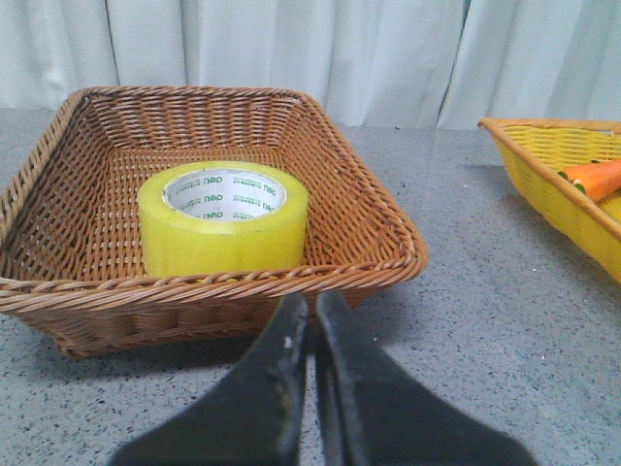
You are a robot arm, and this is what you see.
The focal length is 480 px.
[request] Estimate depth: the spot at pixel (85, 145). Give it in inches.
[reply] 16.7 in
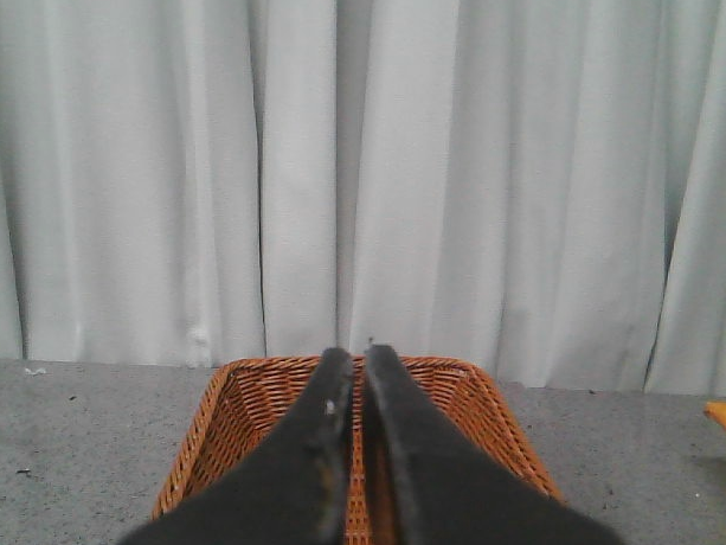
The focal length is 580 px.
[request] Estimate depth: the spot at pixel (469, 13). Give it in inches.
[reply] 22.5 in
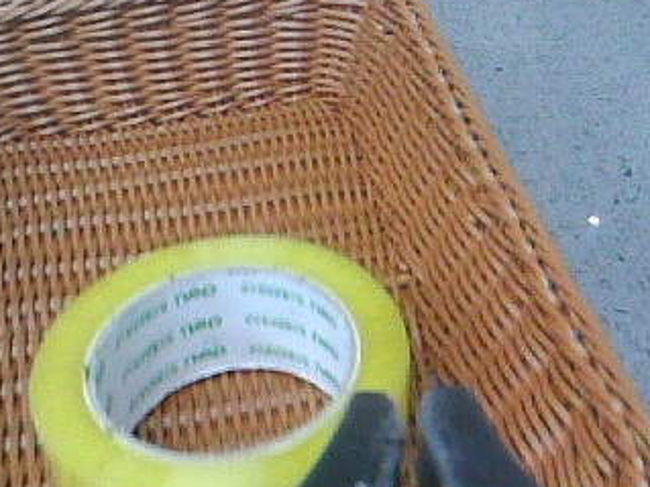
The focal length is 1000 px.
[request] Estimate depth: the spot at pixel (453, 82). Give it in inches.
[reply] 15.7 in
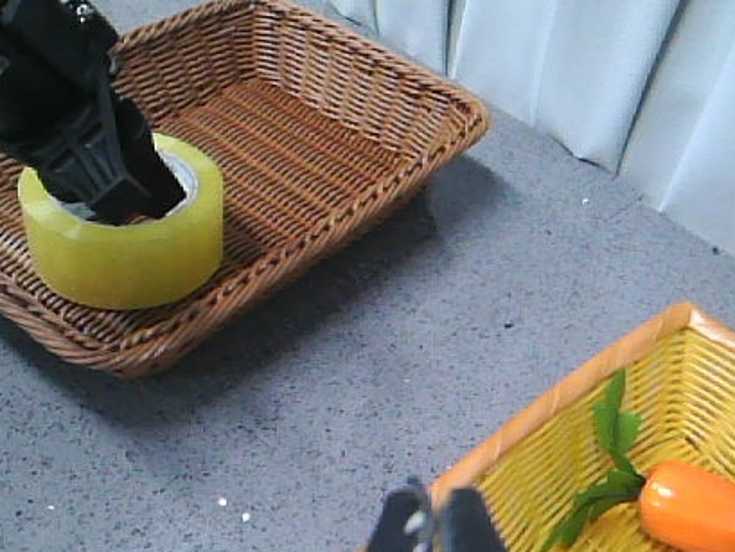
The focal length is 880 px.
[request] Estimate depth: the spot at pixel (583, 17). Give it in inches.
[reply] 24.8 in
